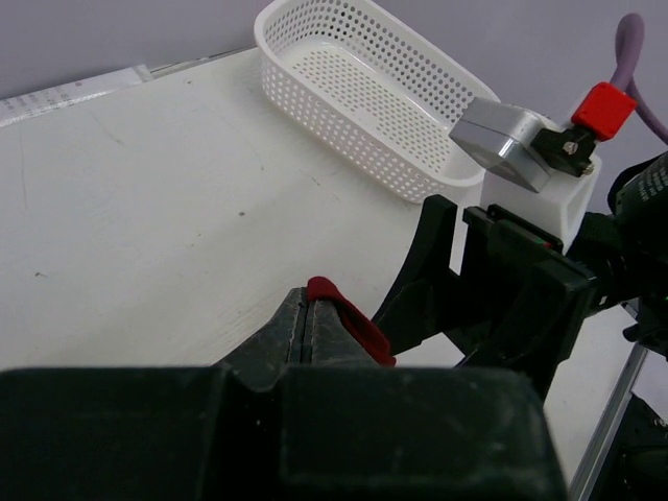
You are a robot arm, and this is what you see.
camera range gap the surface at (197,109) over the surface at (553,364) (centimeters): 32.6
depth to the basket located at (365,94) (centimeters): 64.1
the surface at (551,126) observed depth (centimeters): 17.8
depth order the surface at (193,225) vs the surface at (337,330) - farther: surface at (193,225)
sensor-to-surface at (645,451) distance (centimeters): 47.6
